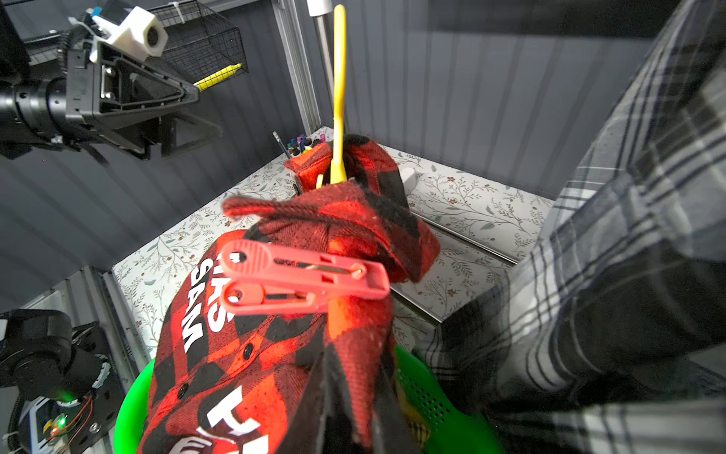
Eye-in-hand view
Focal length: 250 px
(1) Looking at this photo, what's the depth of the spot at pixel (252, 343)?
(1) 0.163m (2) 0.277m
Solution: (1) 0.163m
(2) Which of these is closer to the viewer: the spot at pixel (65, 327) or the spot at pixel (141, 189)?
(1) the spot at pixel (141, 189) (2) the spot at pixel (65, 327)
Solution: (2) the spot at pixel (65, 327)
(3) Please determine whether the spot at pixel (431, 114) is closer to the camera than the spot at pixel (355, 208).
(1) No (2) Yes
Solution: (1) No
